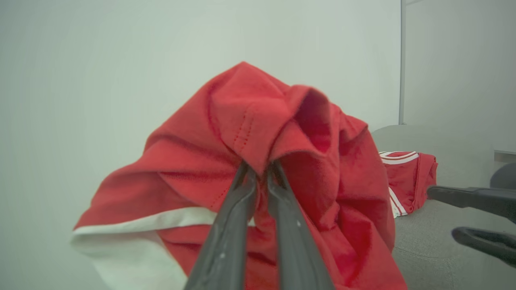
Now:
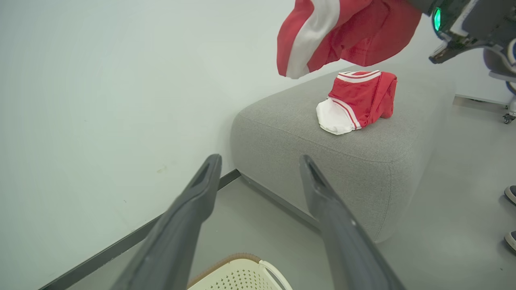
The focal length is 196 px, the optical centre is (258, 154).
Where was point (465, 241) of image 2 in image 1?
out of view
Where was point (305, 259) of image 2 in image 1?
out of view
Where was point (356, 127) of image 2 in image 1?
[401, 213]
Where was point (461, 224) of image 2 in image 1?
out of view
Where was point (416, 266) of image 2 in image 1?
out of view
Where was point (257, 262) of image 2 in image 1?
out of view
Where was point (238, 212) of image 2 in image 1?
out of view
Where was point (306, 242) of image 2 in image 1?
out of view
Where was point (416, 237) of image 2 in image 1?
out of view
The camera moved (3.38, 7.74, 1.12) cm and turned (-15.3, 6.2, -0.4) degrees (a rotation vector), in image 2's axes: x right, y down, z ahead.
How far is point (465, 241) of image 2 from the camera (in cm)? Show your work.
In image 1: out of view, so can't triangulate
Estimated depth ≈ 56.9 cm
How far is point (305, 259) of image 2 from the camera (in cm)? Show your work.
In image 1: out of view, so can't triangulate
Estimated depth ≈ 57.5 cm
